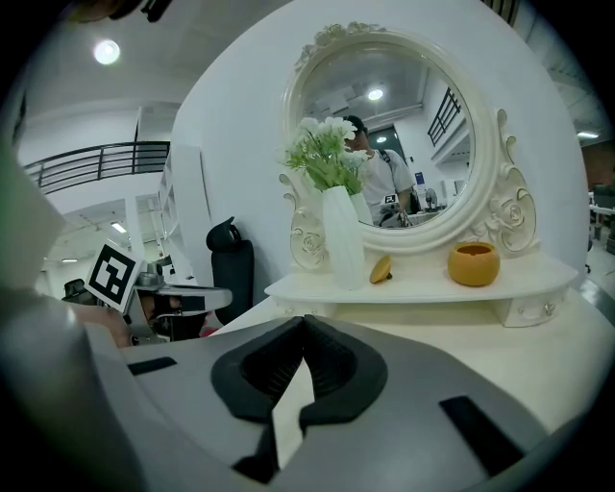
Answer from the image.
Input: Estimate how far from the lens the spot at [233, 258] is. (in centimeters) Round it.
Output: 71 centimeters
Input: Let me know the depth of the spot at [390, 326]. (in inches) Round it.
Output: 10 inches
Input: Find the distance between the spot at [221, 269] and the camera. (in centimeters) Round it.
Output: 78 centimeters
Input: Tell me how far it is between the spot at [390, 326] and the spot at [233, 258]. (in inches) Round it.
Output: 29 inches
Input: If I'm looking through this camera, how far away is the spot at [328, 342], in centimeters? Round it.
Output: 8 centimeters
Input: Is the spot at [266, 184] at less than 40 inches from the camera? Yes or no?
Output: yes
